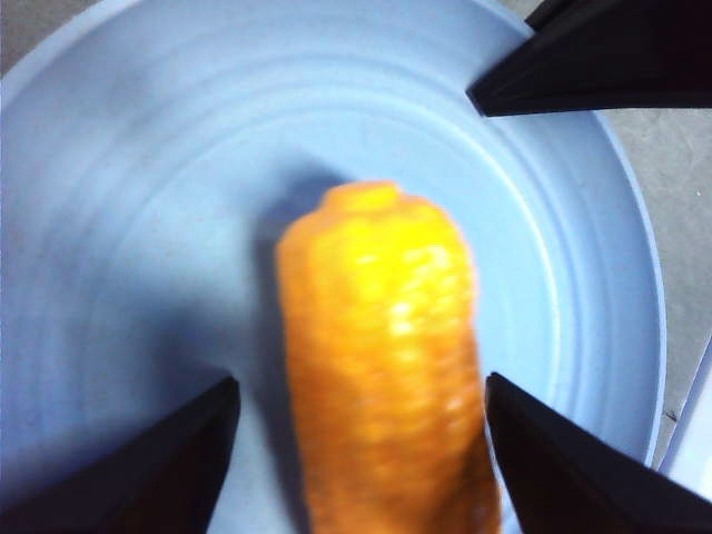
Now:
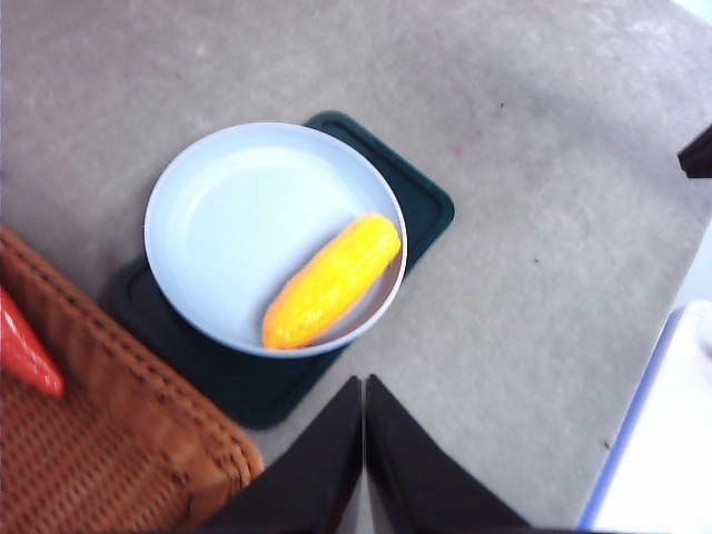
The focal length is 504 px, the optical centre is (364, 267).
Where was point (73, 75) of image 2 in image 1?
out of view
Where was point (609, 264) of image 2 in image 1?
[682, 158]
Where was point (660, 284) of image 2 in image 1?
out of view
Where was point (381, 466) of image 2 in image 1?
on the gripper
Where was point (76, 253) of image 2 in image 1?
out of view
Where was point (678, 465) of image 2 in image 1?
out of view
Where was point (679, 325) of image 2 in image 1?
out of view
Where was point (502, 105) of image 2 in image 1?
out of view
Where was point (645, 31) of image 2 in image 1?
out of view
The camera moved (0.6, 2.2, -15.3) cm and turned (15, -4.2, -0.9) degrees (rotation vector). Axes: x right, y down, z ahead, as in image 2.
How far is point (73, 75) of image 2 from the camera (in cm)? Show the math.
Same point in image 1: out of view, so can't triangulate
Depth ~ 45.5 cm
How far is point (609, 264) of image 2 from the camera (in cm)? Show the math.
Same point in image 1: (682, 158)
Lens distortion: small
Without the rotation = (682, 158) rotated by (-15, 4.2, 0.9) degrees = (730, 295)
Disparity in x = 730 - 609 = 121 px
Pixels from centre = 730 - 364 = 366 px
Depth = (focal length * move right - pixels from centre * move ahead) / disparity = (504 * 0.6 - 366 * (-15.3)) / 121 = (302.4 - (-5599.8)) / 121 = 5902.2 / 121 = 48.8 cm
